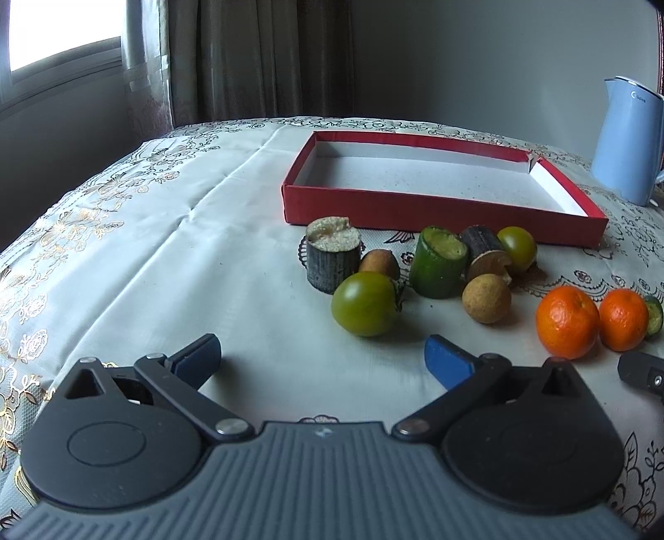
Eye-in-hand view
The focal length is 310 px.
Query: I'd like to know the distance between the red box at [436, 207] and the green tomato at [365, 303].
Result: 11.5 cm
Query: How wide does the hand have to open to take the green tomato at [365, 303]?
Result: 3.3 cm
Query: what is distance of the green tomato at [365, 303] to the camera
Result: 14.5 cm
